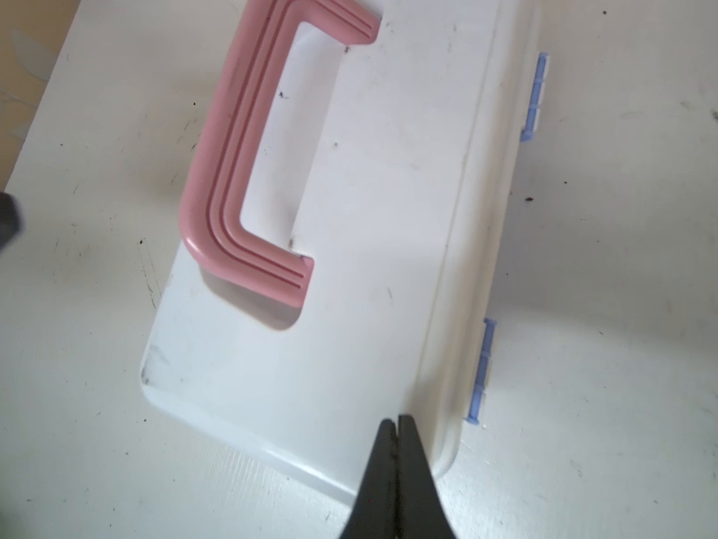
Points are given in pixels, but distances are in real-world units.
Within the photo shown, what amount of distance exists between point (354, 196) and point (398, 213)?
2.0cm

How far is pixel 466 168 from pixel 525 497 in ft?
0.672

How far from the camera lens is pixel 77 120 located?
450 millimetres

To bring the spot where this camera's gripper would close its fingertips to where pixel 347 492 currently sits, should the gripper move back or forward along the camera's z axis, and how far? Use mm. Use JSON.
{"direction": "back", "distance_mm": 28}

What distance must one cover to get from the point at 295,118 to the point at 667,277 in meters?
0.247

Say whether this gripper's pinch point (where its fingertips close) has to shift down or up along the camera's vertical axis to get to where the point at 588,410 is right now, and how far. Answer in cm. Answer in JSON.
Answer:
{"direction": "down", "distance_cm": 3.8}

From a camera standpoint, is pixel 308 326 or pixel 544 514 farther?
pixel 544 514

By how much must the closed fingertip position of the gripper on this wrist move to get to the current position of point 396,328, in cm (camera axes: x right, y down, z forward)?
(0.3, -2.9, 1.4)

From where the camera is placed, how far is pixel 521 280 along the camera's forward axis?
210 millimetres

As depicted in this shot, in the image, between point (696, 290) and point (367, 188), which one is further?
point (696, 290)

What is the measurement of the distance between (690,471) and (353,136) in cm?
26.1

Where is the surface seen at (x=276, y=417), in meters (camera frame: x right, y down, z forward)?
(-0.030, 0.053, 0.121)

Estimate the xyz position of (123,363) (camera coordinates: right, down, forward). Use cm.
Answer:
(-23.4, 8.8, 33.8)

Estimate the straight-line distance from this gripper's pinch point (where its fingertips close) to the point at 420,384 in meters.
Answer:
0.018

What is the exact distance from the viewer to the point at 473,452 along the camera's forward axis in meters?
0.204

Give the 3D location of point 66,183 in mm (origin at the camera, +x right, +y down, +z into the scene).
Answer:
(-367, -103, 430)

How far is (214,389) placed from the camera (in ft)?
0.441

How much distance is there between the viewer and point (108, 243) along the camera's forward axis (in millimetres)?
381

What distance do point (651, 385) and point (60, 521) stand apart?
1.696 ft

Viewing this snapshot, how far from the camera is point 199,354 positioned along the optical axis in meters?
0.140

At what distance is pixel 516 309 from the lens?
0.208 meters

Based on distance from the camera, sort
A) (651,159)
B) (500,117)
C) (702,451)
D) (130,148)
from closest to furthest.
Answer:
(500,117)
(702,451)
(651,159)
(130,148)

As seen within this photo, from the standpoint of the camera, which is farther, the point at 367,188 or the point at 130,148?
the point at 130,148

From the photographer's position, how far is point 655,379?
0.171 meters

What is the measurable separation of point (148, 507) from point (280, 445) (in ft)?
0.891

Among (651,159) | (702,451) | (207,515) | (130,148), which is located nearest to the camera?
(702,451)

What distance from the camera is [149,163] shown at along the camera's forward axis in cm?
38.1
